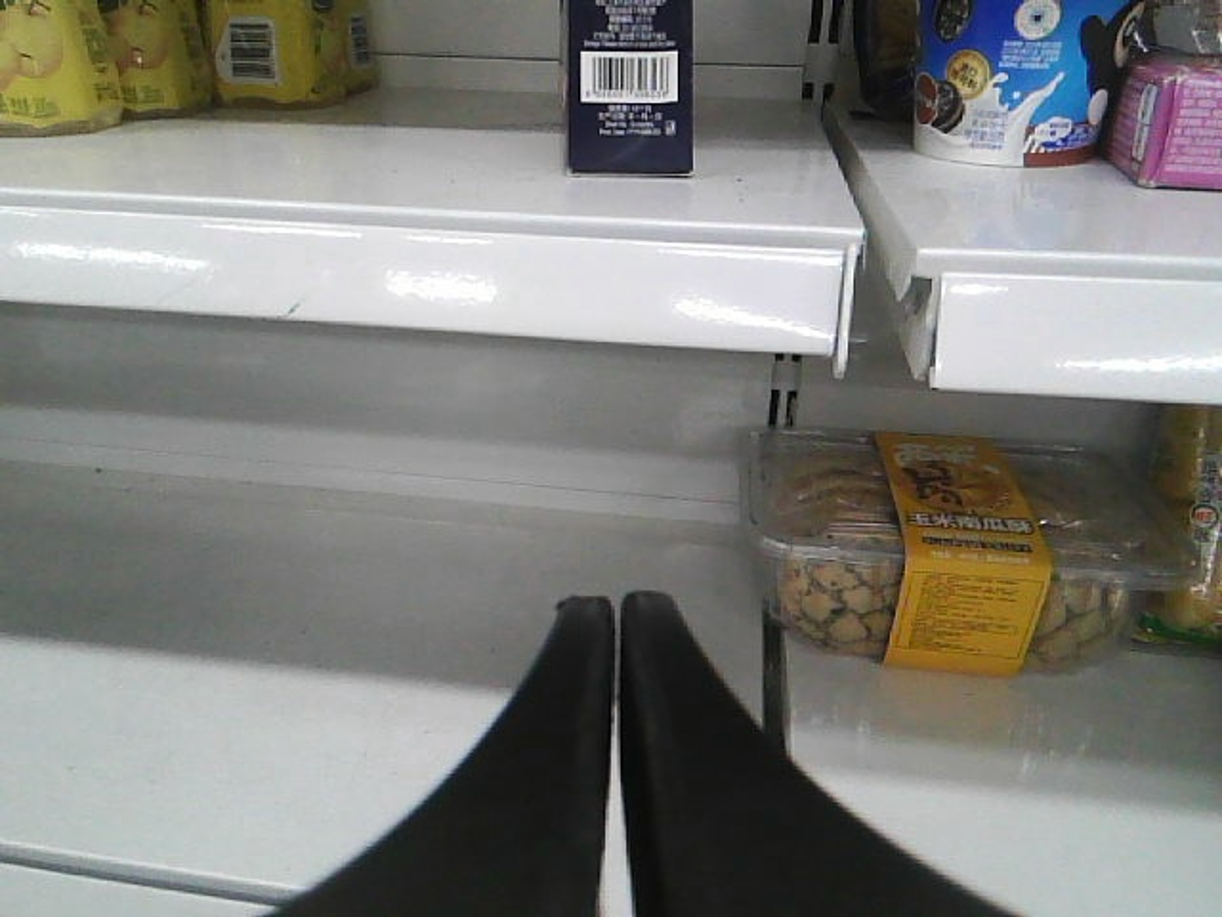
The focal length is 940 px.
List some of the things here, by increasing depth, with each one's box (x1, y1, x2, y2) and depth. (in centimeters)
- pink box: [1106, 53, 1222, 189], 30.1 cm
- dark blue box: [563, 0, 693, 176], 30.7 cm
- blue cookie bucket: [915, 0, 1146, 166], 33.7 cm
- yellow snack package: [0, 0, 122, 136], 37.6 cm
- yellow snack package: [99, 0, 208, 118], 42.9 cm
- black package: [852, 0, 918, 120], 45.7 cm
- yellow snack package: [206, 0, 346, 107], 47.5 cm
- clear plastic cookie container: [743, 430, 1193, 671], 53.6 cm
- yellow snack package: [338, 0, 378, 94], 55.6 cm

